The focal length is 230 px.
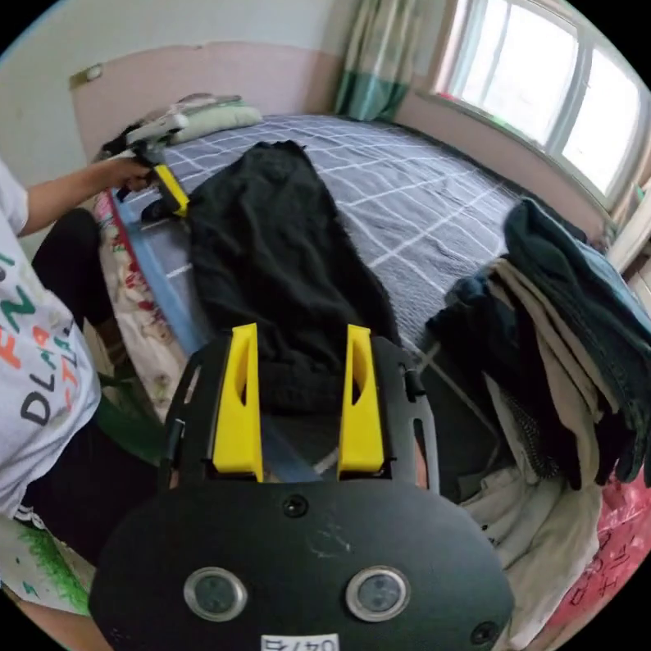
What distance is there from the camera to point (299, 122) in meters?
1.00

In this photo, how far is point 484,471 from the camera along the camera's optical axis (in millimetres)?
231

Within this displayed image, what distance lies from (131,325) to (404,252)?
513mm

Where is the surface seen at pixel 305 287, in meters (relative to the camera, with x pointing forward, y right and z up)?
(0.330, -0.029, 0.055)

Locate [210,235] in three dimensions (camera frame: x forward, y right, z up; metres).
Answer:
(0.346, -0.195, 0.155)

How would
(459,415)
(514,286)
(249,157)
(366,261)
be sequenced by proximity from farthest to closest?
(249,157), (366,261), (459,415), (514,286)

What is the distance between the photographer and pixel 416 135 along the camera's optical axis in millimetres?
1331

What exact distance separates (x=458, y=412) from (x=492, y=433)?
73 mm

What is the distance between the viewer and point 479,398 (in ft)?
0.97

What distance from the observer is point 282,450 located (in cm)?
22.4

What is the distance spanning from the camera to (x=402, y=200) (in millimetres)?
592

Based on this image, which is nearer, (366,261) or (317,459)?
(317,459)

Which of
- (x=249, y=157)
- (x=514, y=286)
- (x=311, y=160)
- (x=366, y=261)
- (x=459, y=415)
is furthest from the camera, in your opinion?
(x=311, y=160)

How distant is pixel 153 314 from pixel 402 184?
30.98 inches

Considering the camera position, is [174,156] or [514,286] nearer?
[514,286]

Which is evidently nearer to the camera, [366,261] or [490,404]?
[490,404]

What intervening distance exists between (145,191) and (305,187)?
0.42m

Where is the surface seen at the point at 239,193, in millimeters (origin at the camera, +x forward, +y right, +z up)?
(420, -178, 280)

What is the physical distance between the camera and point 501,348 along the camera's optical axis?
215mm

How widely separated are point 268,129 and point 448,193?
0.87 metres

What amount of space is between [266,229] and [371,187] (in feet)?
1.28

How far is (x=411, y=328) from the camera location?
34.4cm

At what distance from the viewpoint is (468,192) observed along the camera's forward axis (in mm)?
797
